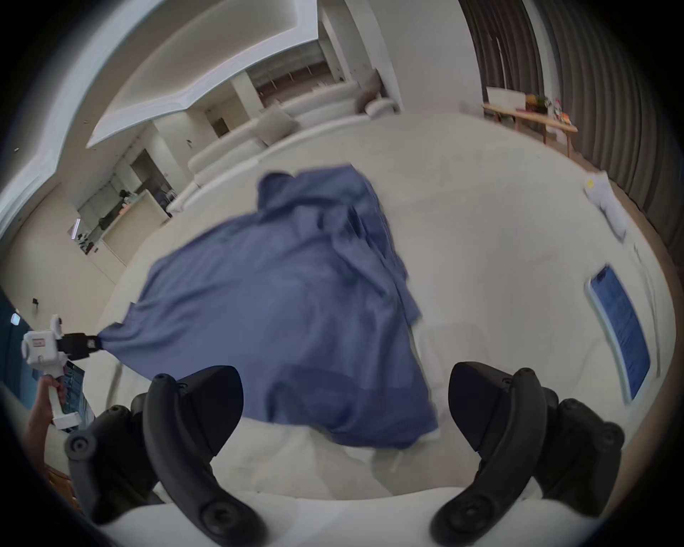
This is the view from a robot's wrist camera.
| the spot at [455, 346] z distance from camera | 11.9 centimetres. |
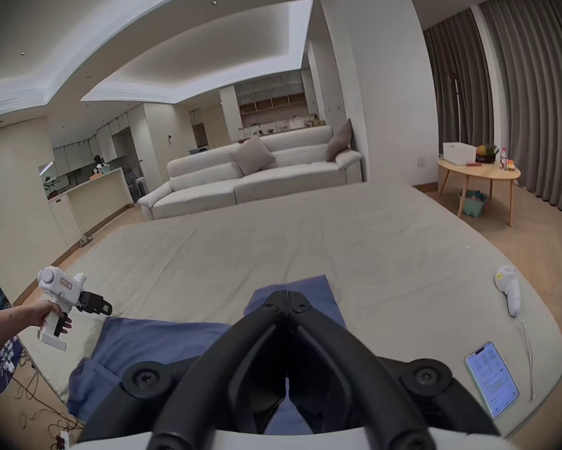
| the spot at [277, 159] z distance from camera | 238.8 centimetres. |
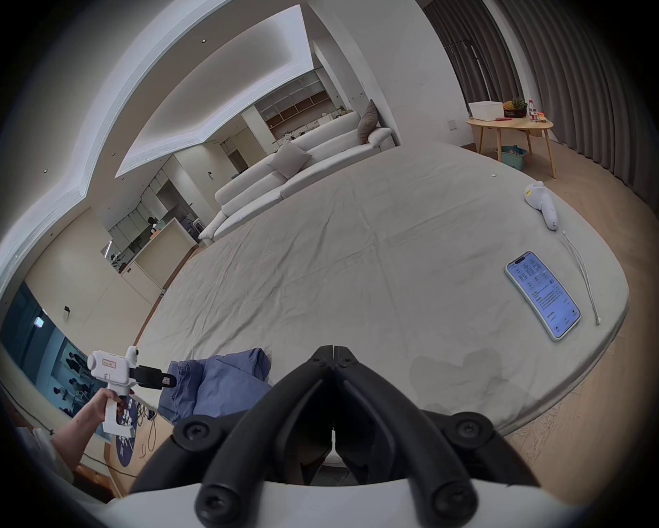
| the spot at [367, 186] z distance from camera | 69.0 centimetres. |
